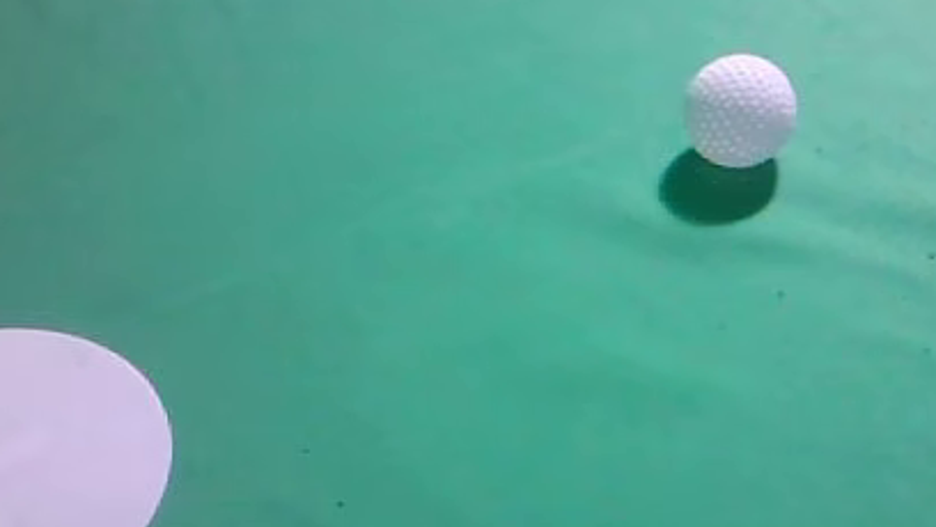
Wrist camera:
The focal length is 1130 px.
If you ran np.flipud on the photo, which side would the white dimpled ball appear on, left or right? right
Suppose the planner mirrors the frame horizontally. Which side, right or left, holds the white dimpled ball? left
